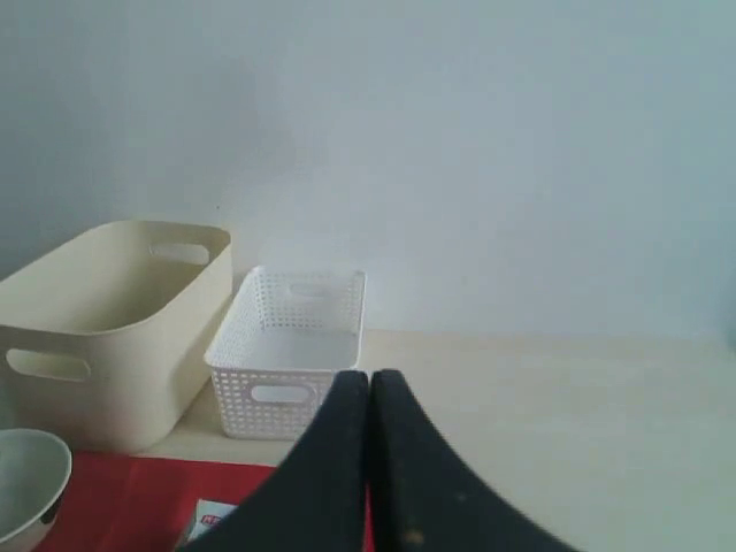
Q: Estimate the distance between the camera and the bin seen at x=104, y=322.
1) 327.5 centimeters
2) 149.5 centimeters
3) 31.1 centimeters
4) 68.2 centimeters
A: 4
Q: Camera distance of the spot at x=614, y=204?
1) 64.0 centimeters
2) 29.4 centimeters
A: 1
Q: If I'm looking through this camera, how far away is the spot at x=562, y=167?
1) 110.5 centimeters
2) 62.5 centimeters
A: 2
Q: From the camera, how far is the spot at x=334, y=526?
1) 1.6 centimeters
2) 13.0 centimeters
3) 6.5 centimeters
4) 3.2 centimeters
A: 3
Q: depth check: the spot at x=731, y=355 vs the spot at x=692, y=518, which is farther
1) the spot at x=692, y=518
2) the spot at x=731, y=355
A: 2
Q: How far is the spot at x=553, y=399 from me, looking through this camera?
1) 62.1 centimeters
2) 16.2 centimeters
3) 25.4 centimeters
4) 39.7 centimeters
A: 1
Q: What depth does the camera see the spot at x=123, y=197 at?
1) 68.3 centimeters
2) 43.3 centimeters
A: 1
